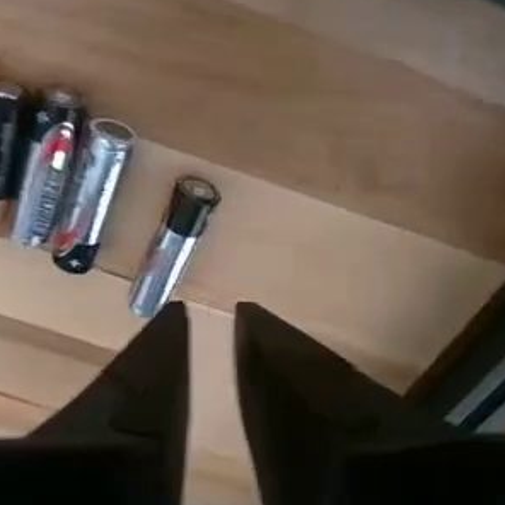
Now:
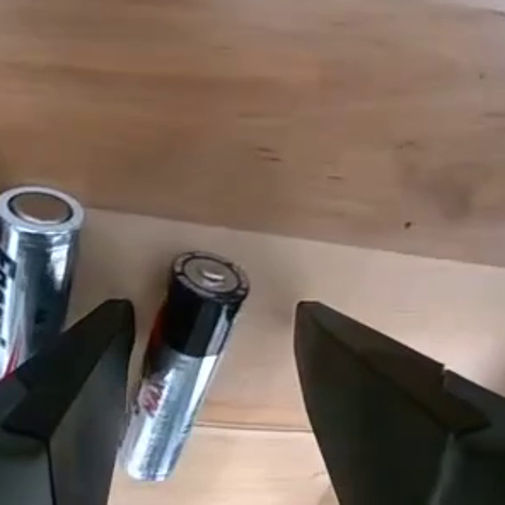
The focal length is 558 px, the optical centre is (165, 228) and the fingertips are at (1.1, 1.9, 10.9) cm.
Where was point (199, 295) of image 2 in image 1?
[189, 198]
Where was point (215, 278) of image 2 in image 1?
[201, 191]
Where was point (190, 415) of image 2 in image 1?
[175, 278]
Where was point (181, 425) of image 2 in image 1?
[169, 284]
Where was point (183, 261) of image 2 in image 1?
[183, 179]
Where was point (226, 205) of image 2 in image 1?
[216, 148]
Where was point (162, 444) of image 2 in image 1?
[156, 296]
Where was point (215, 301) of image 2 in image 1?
[198, 203]
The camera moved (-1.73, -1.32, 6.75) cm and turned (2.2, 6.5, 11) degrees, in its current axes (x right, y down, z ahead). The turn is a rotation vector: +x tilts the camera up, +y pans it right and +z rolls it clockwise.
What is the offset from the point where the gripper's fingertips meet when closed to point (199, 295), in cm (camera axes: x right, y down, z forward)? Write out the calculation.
In image 1: (189, 198)
Lens distortion: small
Corrected for the turn = (189, 198) rotated by (-2.2, -6.5, -11) degrees = (122, 221)
Shift in x = 122 − 199 = -77 px
Pixels from centre = 122 − 165 = -43 px
Depth = (focal length × move right − pixels from centre × move ahead) ÷ shift = (558 × (-1.73) − (-43) × 6.75) ÷ (-77) = (-965.34 − (-290.25)) ÷ (-77) = -675.09 ÷ (-77) = 8.8 cm
Right of the camera = (x − centre x) × depth ÷ focal length = (199 − 165) × 8.8 ÷ 558 = 0.5 cm
Down from the camera = (y − centre y) × depth ÷ focal length = (295 − 228) × 8.8 ÷ 558 = 1.1 cm
From the fingertips = (right, down, depth) − fingertips = (0.5, 1.1, 8.8) − (1.1, 1.9, 10.9) = (-0.6, -0.8, -2.1) cm
Between the fingers? maybe
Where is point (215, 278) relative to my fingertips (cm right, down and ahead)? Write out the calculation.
In image 1: (201, 191)
Lens distortion: small
Corrected for the turn = (201, 191) rotated by (-2.2, -6.5, -11) degrees = (132, 212)
Shift in x = 132 − 215 = -83 px
Pixels from centre = 132 − 165 = -33 px
Depth = (focal length × move right − pixels from centre × move ahead) ÷ shift = (558 × (-1.73) − (-33) × 6.75) ÷ (-83) = (-965.34 − (-222.75)) ÷ (-83) = -742.59 ÷ (-83) = 8.9 cm
Right of the camera = (x − centre x) × depth ÷ focal length = (215 − 165) × 8.9 ÷ 558 = 0.8 cm
Down from the camera = (y − centre y) × depth ÷ focal length = (278 − 228) × 8.9 ÷ 558 = 0.8 cm
From the fingertips = (right, down, depth) − fingertips = (0.8, 0.8, 8.9) − (1.1, 1.9, 10.9) = (-0.3, -1.1, -2.0) cm
Between the fingers? maybe
